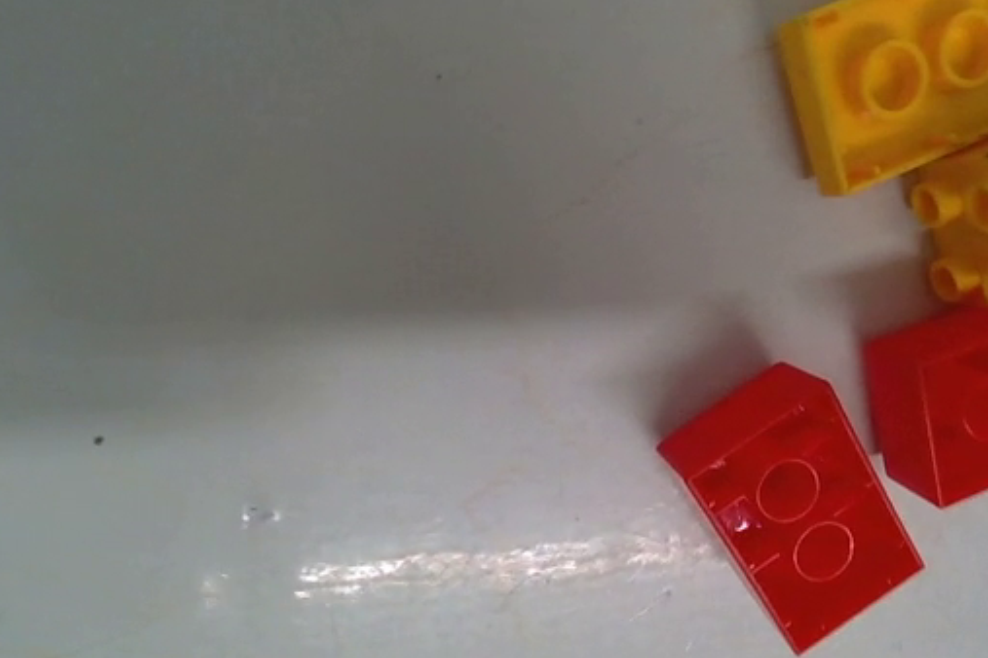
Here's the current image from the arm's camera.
Q: Is a small red brick visible?
A: yes
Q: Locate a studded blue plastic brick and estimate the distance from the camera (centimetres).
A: no studded blue plastic brick visible
